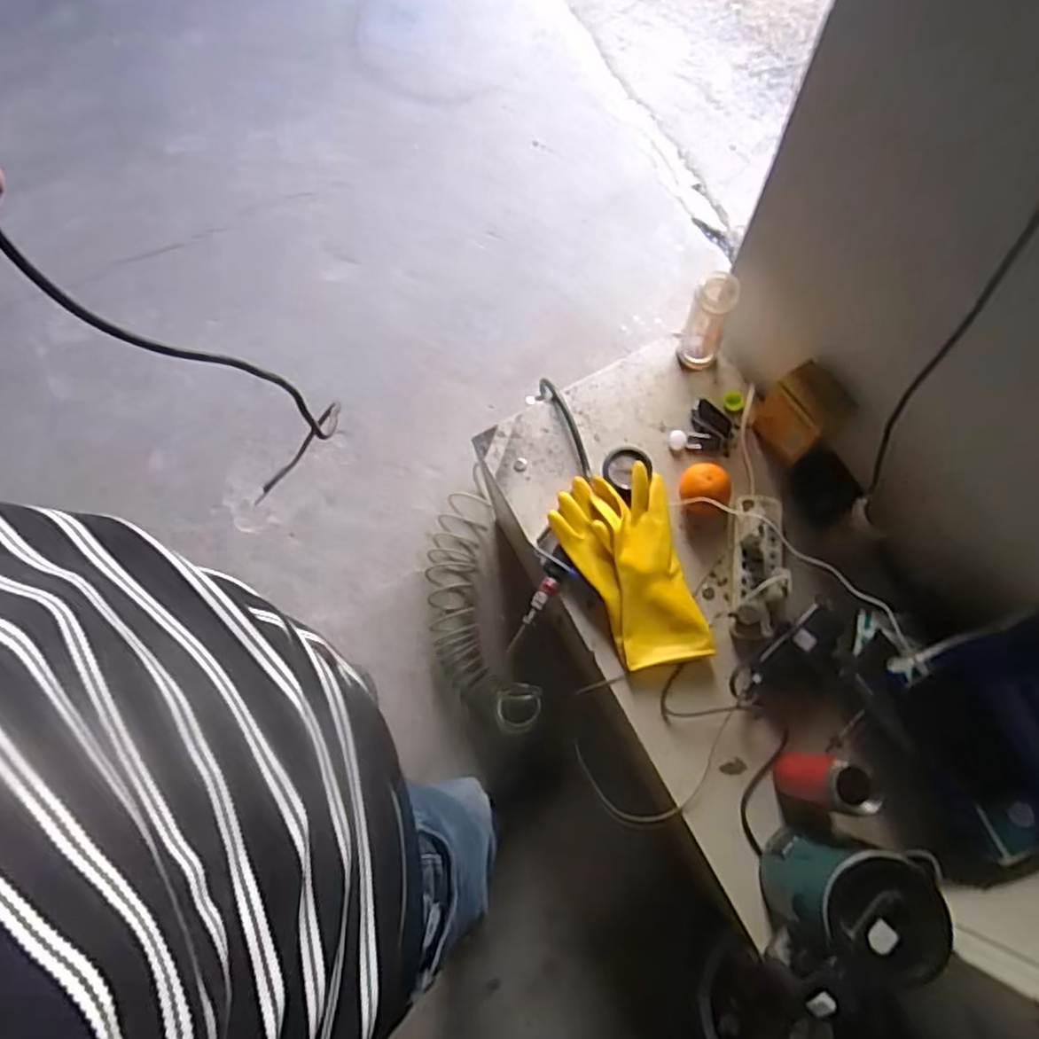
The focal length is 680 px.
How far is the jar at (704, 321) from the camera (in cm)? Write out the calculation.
Edge pixels: (725, 272), (689, 370)
Actual size across the view ≈ 14.2 cm
Size in pixels = √((725 - 689)² + (370 - 272)²) = 104 px
Depth = focal length × actual size / size in pixels = 680 × 14.2 / 104 = 92.8 cm
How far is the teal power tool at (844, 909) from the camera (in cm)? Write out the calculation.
Edge pixels: (765, 908), (948, 908)
Actual size across the view ≈ 17.8 cm
Size in pixels = 948 - 765 = 183 px
Depth = focal length × actual size / size in pixels = 680 × 17.8 / 183 = 66.1 cm
